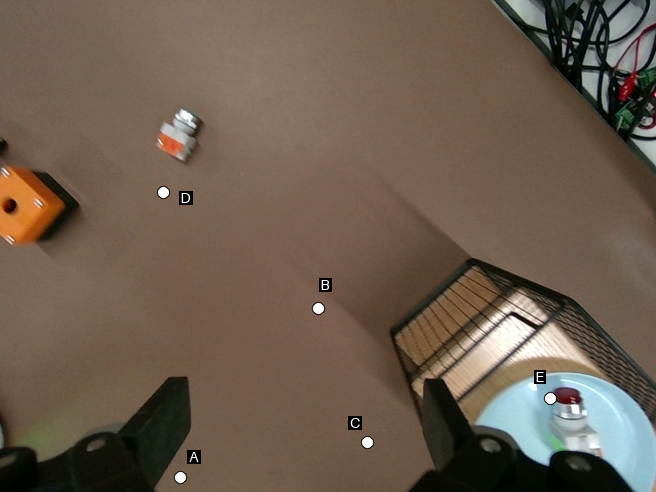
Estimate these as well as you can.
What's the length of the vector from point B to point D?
27.7 cm
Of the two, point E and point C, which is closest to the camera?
point E
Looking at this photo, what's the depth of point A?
61.2 cm
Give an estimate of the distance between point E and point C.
28.7 cm
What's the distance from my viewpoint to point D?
56.7 cm
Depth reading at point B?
57.3 cm
